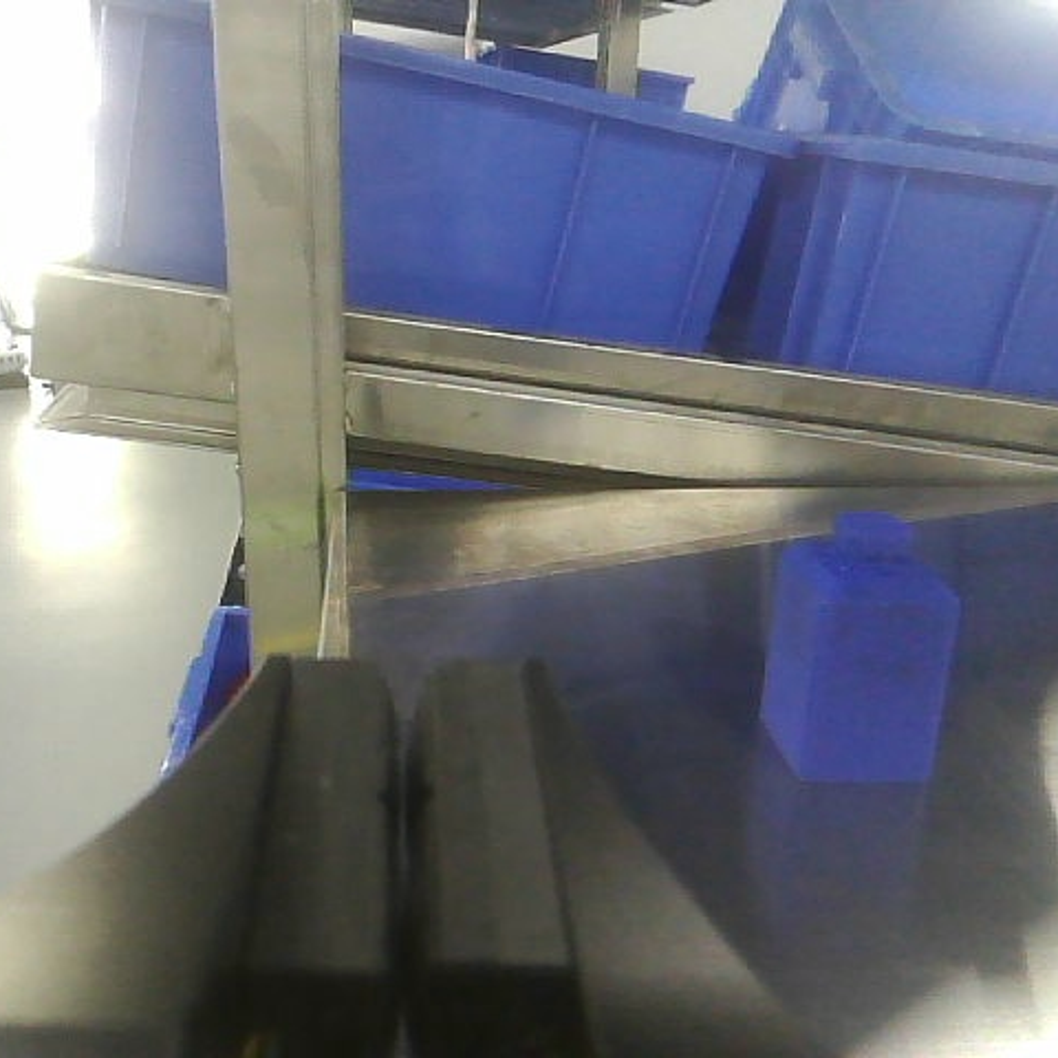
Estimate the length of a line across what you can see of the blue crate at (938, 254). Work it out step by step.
Real span ~ 14.6 cm
Edge pixels: (922, 380), (952, 150)
Span in the image = sqrt((952 - 922)**2 + (380 - 150)**2) = 232 px
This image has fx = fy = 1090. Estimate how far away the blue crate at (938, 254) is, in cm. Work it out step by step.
Depth = focal length * real span / span in the image = 1090 * 14.6 / 232 = 68.6 cm
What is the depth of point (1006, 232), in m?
0.699
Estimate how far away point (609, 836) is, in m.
0.084
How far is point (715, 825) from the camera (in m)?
0.346
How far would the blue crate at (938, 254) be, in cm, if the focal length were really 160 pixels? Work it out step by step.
Depth = focal length * real span / span in the image = 160 * 14.6 / 232 = 10.1 cm
